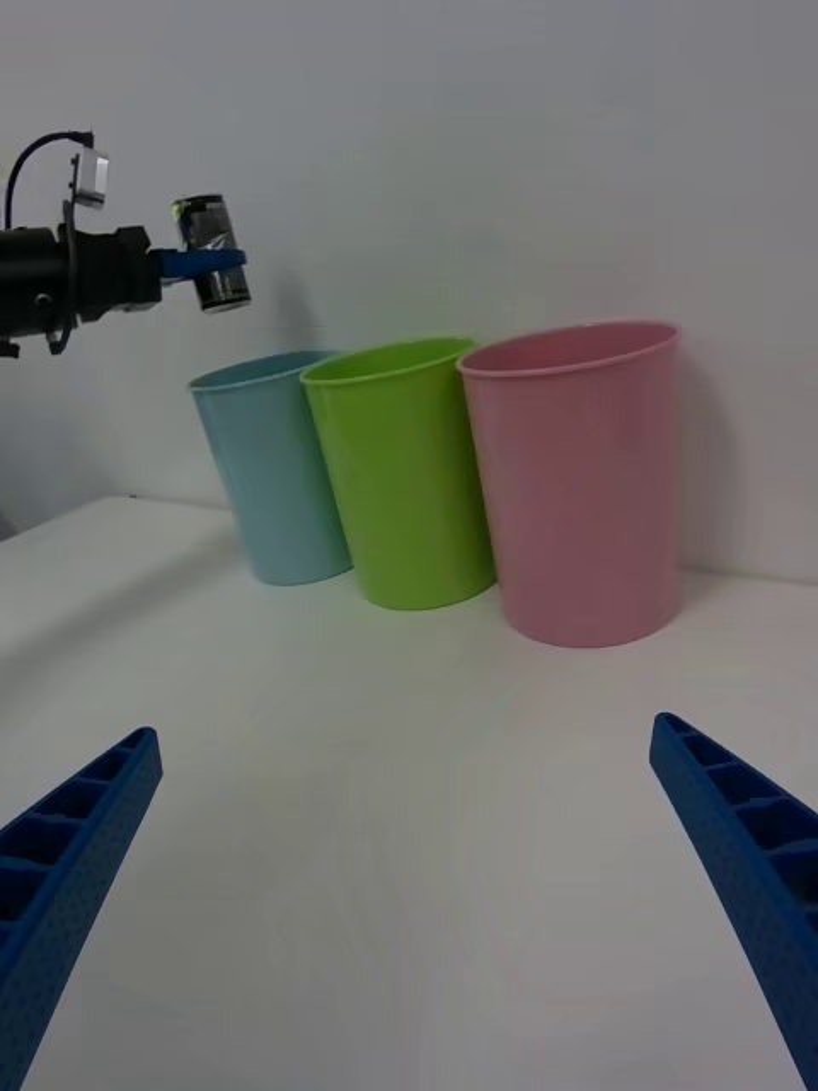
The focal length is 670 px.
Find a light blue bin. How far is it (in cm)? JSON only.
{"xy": [276, 462], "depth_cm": 62.0}
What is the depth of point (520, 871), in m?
0.34
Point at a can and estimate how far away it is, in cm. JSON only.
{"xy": [207, 224], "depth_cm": 56.1}
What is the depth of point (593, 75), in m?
0.44
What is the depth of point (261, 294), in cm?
71.5
